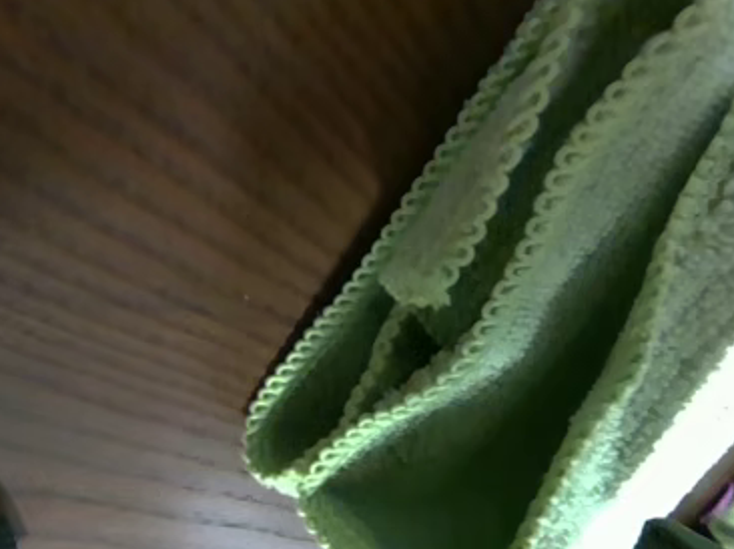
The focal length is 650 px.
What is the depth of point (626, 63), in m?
0.081
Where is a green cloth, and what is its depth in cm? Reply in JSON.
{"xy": [474, 399], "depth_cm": 9.8}
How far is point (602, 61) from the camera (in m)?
0.079
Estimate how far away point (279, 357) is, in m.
0.113
